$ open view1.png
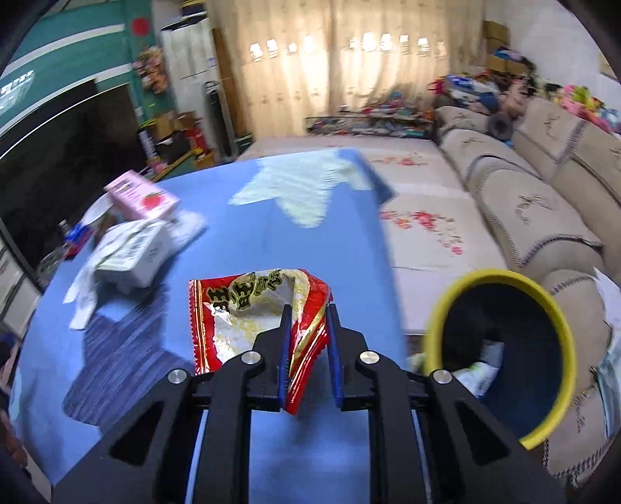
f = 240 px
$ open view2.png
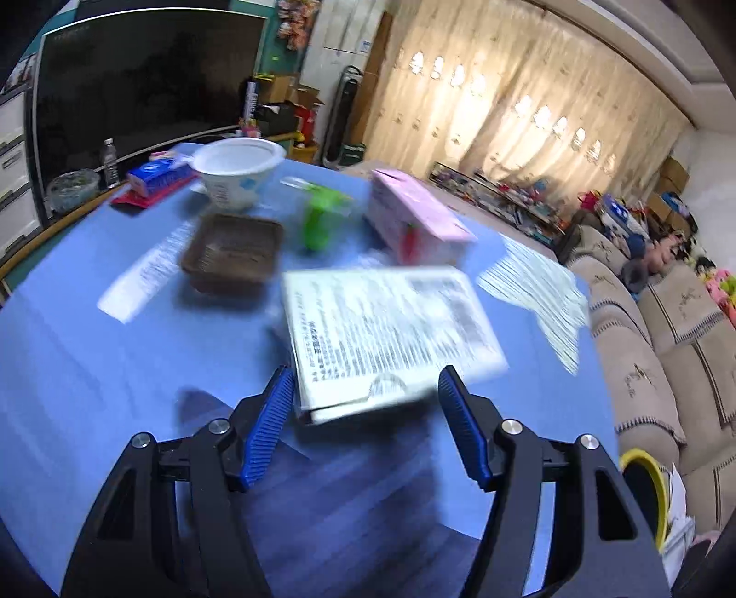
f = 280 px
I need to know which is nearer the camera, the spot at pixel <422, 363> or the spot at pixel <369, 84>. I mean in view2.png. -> It looks like the spot at pixel <422, 363> is nearer.
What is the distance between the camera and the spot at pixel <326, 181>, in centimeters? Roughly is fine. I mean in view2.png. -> 32 centimetres, roughly.
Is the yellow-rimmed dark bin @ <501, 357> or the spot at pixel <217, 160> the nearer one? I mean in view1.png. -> The yellow-rimmed dark bin @ <501, 357> is closer to the camera.
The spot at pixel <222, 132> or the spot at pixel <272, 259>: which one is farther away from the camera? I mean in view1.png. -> The spot at pixel <222, 132> sits farther back.
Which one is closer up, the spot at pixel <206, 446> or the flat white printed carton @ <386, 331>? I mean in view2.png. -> The closer one is the spot at pixel <206, 446>.
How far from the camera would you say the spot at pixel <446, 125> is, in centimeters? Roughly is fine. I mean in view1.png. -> 147 centimetres or so.
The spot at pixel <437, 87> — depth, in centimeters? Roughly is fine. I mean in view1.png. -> Depth: 170 centimetres.
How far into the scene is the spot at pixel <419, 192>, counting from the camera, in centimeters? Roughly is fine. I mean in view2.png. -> Roughly 24 centimetres.
